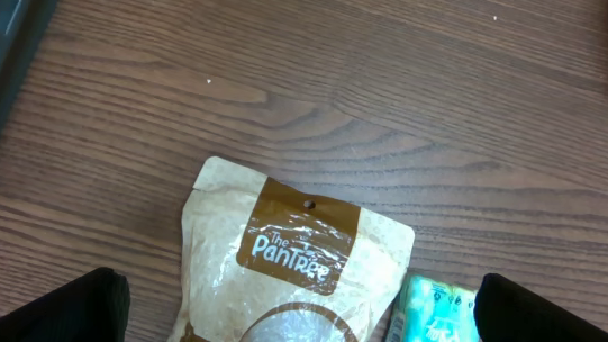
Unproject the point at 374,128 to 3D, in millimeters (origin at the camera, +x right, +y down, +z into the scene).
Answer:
(53, -32, 276)

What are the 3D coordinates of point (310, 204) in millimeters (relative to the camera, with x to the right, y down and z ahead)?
(4, 22, 247)

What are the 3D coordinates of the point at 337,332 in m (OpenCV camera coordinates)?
(0.021, 0.102, 0.234)

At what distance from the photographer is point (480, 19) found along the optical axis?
29.9cm

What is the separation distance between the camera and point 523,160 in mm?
286

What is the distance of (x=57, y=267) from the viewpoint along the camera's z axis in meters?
0.239

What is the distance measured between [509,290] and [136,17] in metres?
0.289

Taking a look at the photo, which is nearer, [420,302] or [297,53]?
[420,302]

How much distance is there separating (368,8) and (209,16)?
0.125m

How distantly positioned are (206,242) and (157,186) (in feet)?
0.202

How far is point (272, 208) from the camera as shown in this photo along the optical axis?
23.5cm

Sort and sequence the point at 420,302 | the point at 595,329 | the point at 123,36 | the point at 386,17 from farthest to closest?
1. the point at 386,17
2. the point at 123,36
3. the point at 420,302
4. the point at 595,329

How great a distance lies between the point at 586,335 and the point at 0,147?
0.317 metres

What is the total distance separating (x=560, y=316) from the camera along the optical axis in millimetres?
71

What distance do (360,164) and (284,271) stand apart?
3.77 inches

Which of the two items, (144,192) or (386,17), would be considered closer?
(144,192)

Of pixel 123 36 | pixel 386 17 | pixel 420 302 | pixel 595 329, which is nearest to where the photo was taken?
pixel 595 329

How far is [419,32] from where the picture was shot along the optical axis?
291mm

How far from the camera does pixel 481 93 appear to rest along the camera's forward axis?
290mm

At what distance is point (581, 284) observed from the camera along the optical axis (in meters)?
0.278

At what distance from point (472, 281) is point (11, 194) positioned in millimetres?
328

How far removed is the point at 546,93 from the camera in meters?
0.296

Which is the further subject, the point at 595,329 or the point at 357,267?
the point at 357,267
